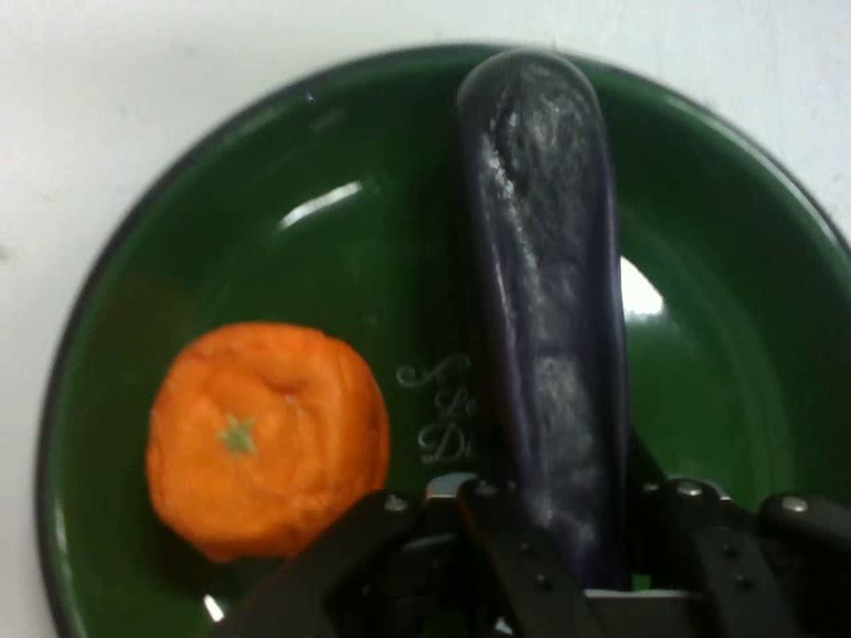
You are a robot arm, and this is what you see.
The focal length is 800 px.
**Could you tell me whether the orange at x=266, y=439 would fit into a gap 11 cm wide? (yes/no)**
yes

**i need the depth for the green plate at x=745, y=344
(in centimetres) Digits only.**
23.7

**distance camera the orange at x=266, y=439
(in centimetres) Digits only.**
18.2

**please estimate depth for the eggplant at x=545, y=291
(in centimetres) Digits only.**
16.5

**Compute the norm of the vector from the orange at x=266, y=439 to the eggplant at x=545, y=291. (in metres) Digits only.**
0.071

